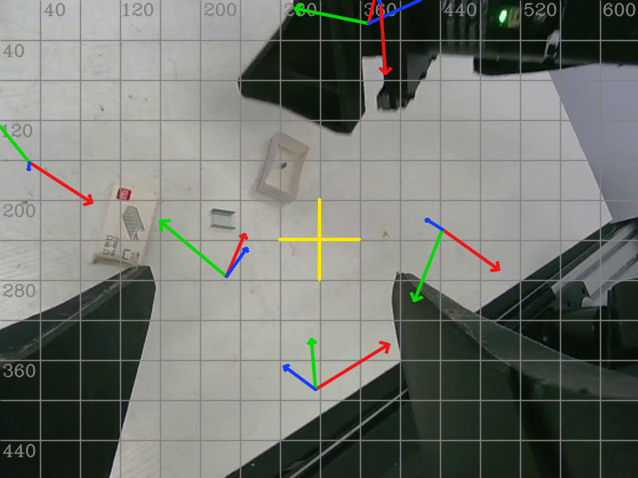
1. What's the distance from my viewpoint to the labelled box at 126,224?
approx. 30.1 centimetres
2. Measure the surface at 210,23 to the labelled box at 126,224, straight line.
approx. 19.8 centimetres
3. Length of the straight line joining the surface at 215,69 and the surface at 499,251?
approx. 35.6 centimetres
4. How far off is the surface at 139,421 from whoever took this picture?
approx. 29.7 centimetres
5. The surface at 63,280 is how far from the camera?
approx. 28.9 centimetres
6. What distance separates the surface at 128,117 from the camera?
approx. 33.6 centimetres
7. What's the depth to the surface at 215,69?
approx. 38.6 centimetres
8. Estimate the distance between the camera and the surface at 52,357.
approx. 8.6 centimetres
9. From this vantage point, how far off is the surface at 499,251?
approx. 54.0 centimetres
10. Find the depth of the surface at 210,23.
approx. 39.4 centimetres
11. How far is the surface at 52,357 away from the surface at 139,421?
approx. 23.9 centimetres
